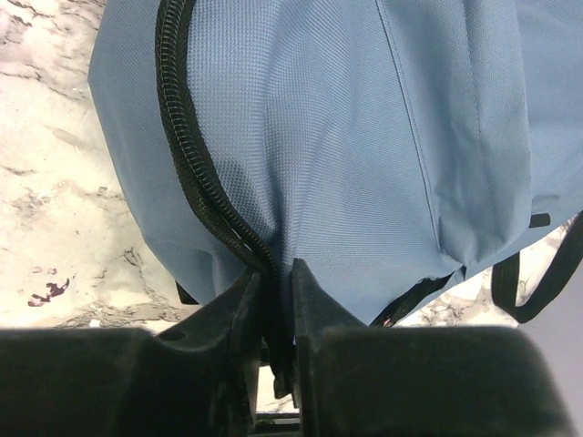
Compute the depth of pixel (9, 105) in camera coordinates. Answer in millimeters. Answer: around 173 millimeters
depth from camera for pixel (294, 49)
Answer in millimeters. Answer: around 135 millimeters
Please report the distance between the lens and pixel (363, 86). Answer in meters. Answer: around 0.182 meters
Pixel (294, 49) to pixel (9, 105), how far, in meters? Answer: around 0.145 meters
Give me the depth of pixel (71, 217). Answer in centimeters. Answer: around 20.1 centimeters
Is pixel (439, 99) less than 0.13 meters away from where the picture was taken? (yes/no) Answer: no
